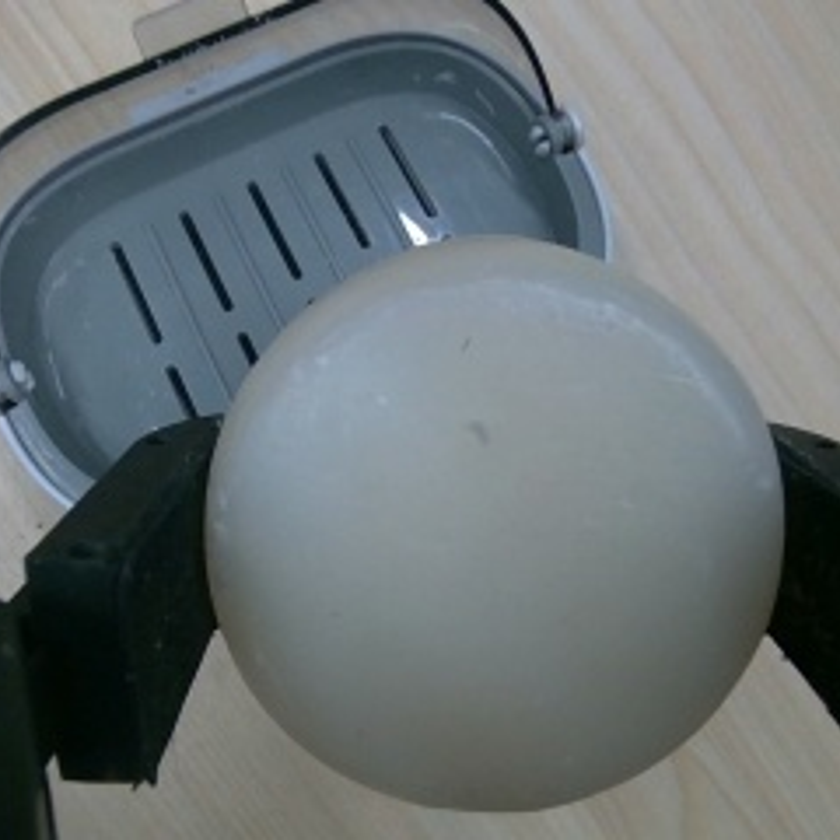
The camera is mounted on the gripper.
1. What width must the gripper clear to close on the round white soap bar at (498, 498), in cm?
That'd be about 6.1 centimeters.
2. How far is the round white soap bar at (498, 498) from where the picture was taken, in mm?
The round white soap bar at (498, 498) sits about 76 millimeters away.
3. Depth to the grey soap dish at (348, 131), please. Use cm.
I'd estimate 17.1 centimeters.
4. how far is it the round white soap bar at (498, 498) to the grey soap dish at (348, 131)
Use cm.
approx 12.2 centimeters
